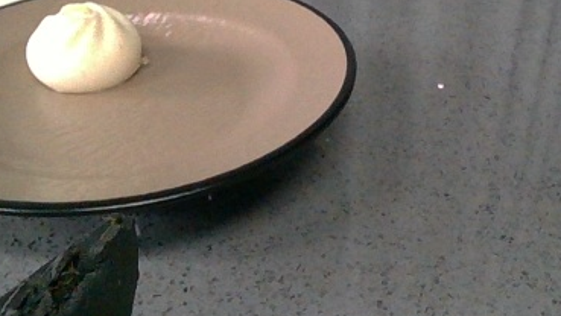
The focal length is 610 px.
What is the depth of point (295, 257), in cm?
25.0
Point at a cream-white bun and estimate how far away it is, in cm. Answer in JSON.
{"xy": [82, 49], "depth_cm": 30.4}
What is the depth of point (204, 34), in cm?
36.6
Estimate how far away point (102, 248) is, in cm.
8.8
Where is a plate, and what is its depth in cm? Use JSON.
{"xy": [248, 72], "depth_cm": 33.4}
